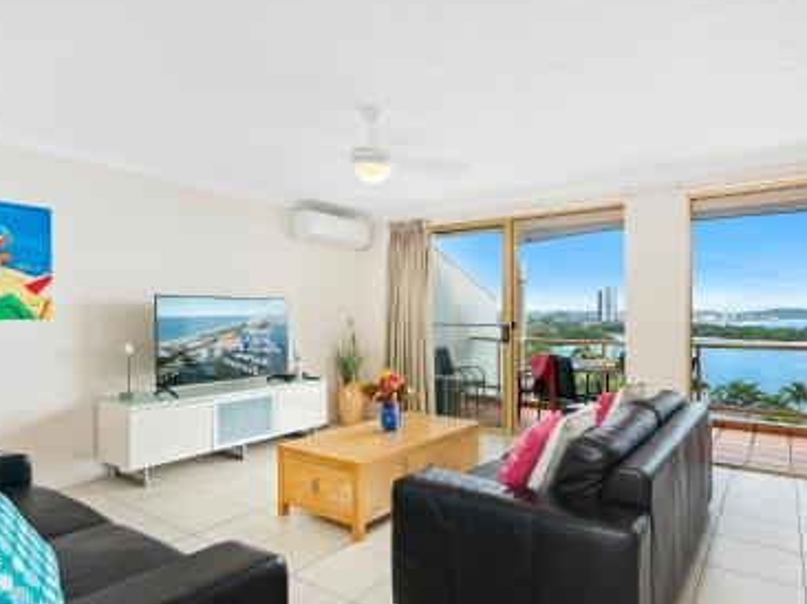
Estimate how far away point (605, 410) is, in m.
2.52
